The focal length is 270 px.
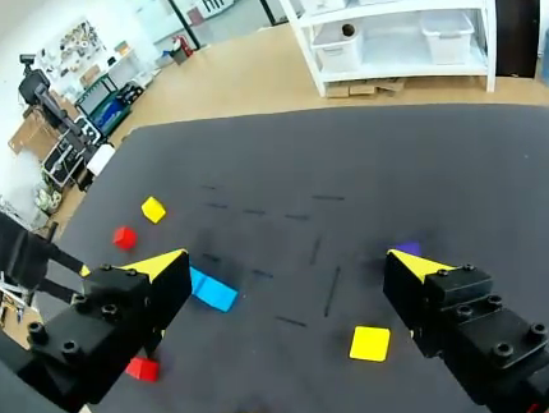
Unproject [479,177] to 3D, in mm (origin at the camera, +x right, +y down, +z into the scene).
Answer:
(243, -25, 254)

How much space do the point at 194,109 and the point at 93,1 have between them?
121.47 inches

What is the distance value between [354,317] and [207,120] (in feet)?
1.737

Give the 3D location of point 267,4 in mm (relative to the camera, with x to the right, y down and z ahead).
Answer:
(-142, -2492, 2688)

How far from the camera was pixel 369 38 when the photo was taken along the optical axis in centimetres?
148.2

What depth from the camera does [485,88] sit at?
106.9 centimetres

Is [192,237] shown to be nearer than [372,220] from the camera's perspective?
No

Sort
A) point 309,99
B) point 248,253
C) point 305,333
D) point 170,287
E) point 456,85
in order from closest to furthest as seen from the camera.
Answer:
point 170,287, point 305,333, point 248,253, point 456,85, point 309,99

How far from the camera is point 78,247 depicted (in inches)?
22.58

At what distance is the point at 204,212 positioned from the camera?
1.412ft

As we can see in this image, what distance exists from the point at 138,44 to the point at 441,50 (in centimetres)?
459.2

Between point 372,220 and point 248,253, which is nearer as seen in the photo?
point 372,220

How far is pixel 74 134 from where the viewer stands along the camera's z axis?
2.481 m

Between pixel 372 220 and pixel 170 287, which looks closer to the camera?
pixel 170 287

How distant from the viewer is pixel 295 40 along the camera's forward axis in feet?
7.953

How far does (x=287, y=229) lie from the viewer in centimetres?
34.5

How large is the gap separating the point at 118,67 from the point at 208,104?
8.769ft

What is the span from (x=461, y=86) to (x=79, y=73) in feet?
15.715

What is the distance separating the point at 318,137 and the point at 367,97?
128.6cm

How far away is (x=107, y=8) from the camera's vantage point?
288.0cm

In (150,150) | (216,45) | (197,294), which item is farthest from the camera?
(216,45)

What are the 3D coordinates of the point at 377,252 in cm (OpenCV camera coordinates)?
(10.9, 5.3, 27.5)

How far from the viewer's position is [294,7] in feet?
3.921
